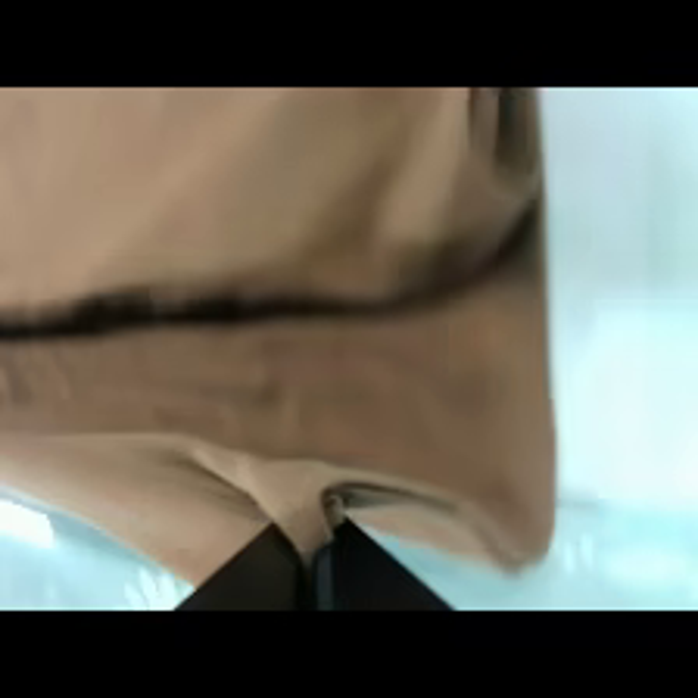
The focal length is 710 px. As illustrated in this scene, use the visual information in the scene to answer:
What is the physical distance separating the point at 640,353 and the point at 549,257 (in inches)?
1.41

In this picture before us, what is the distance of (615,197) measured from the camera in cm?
18.5

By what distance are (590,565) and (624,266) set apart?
9.1cm

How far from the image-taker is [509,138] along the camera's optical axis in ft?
0.65

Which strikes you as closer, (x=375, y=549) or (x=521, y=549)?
(x=375, y=549)

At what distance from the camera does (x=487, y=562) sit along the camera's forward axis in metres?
0.24

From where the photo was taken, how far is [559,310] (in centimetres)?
20.2

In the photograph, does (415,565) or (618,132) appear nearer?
(618,132)

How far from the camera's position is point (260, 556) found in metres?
0.16

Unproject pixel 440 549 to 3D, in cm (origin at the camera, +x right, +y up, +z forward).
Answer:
(4.8, -5.7, 25.0)

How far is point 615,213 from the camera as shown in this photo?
0.19 m

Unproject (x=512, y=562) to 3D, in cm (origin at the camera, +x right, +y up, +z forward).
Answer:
(6.9, -5.7, 23.5)

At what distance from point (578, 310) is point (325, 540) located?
0.10 meters

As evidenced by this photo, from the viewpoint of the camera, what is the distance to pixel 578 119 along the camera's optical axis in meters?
0.19

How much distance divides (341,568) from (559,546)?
10.2 centimetres

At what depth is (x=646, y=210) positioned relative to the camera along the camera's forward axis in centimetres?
18.1

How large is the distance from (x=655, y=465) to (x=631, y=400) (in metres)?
0.02

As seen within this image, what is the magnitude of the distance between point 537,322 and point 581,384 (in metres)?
0.02

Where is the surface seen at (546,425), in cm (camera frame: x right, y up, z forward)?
(7.3, -1.1, 21.5)

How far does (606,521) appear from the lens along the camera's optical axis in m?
0.21
